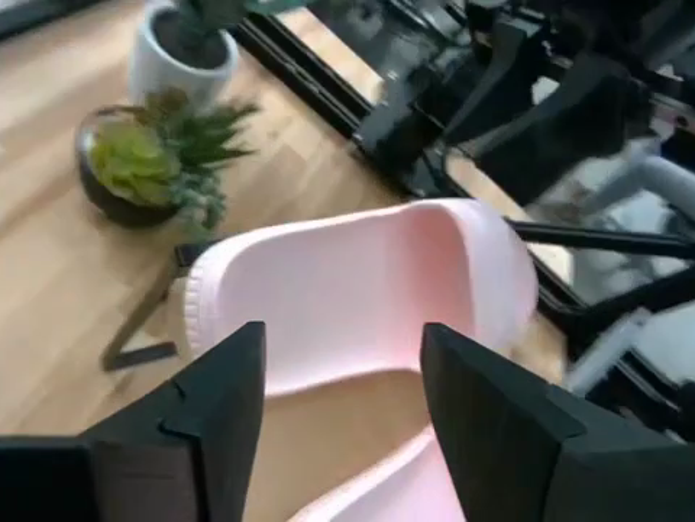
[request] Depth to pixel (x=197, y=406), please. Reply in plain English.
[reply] Pixel (x=197, y=406) sits about 6.4 cm away.
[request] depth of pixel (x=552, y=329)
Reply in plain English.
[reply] Somewhere near 69.8 cm.
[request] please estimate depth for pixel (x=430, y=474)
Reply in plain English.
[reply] 23.8 cm or so.
